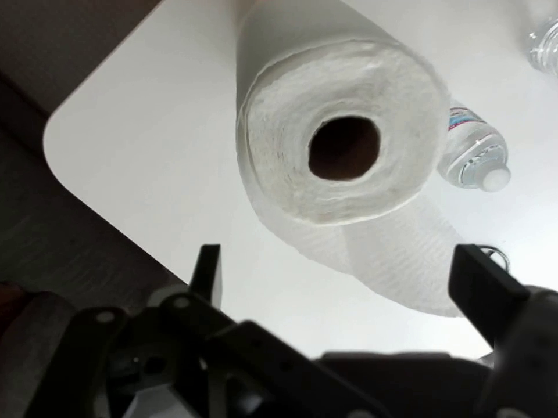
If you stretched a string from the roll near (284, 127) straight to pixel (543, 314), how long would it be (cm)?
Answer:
17.1 cm
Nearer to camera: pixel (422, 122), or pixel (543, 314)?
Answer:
pixel (543, 314)
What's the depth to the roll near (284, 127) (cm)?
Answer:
25.2 cm
